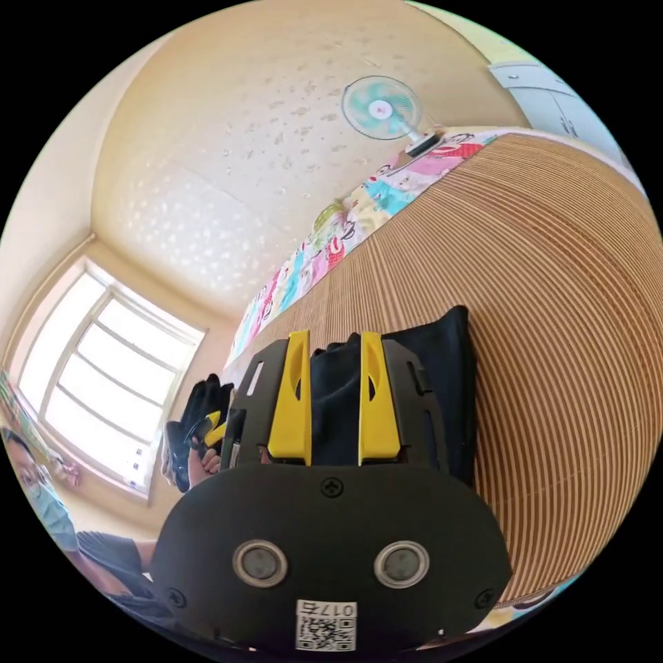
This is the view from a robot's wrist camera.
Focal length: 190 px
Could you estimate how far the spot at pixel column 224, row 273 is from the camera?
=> 1.576 metres.
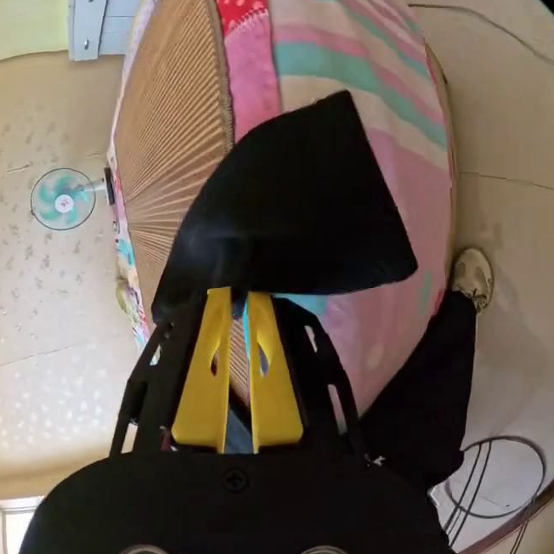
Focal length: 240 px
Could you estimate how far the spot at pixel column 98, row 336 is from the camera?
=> 1.382 metres.
